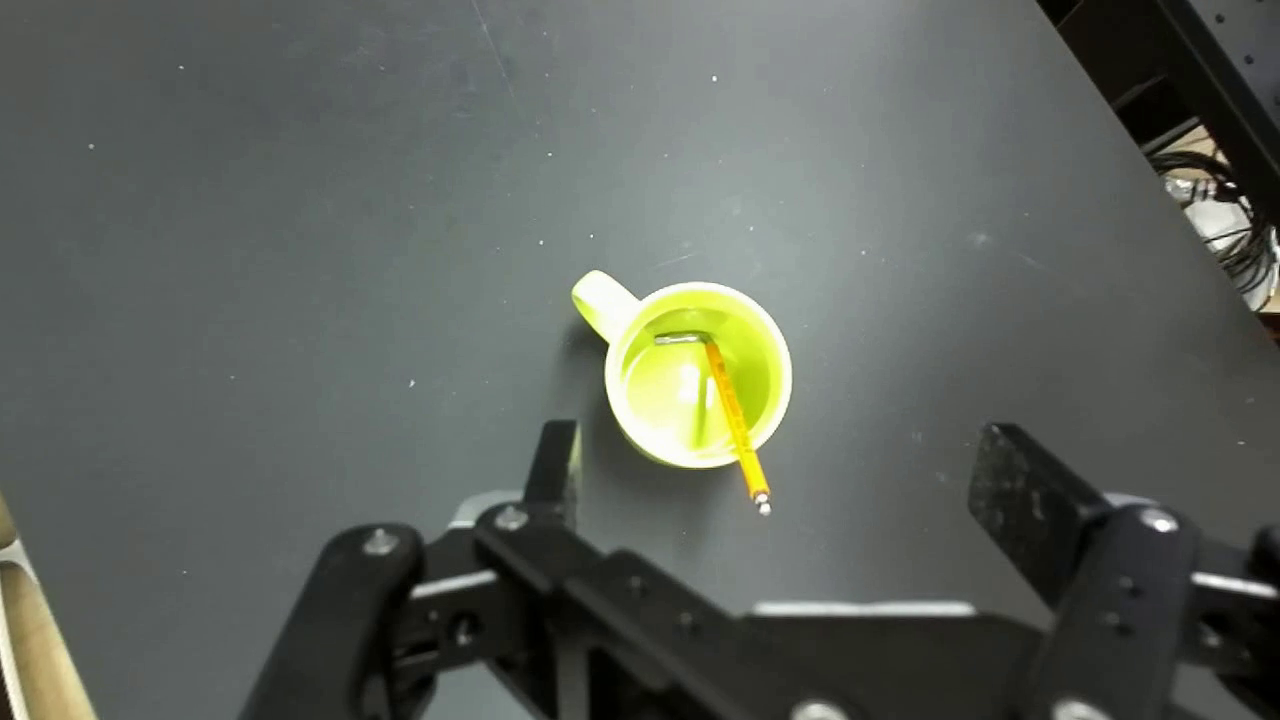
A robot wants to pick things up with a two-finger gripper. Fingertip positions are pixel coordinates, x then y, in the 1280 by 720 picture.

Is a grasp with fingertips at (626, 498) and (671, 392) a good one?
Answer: Yes

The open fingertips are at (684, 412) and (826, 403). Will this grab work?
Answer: Yes

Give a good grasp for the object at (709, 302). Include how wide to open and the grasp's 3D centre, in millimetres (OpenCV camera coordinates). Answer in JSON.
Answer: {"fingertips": [[686, 351], [694, 264]], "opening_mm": 46, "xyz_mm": [24, -28, 373]}

